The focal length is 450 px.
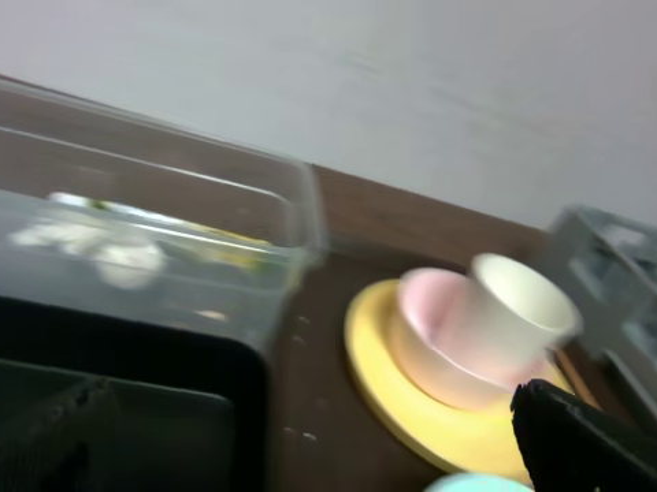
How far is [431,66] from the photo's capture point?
21.78 inches

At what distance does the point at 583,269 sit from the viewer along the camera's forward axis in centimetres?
45.7

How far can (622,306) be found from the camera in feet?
1.328

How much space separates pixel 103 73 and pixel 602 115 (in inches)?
25.57

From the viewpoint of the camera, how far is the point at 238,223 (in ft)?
1.192

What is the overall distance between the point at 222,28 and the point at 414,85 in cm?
24.4

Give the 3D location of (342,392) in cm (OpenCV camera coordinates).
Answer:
(1.0, 10.1, 30.4)

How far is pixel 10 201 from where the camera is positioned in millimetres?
201

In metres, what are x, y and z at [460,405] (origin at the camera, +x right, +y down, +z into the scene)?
(0.094, 0.114, 0.319)

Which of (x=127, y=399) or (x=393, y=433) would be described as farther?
(x=393, y=433)

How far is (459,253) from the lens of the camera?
536 mm

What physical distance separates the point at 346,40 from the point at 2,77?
1.421ft

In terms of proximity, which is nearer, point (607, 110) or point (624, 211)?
point (607, 110)

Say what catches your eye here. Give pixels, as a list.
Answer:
- small cup (524, 308)
- white bowl (435, 340)

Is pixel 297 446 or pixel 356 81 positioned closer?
pixel 297 446

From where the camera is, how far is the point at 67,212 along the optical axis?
0.206 meters

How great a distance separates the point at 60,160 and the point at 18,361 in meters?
0.152

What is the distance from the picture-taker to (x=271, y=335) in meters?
0.321
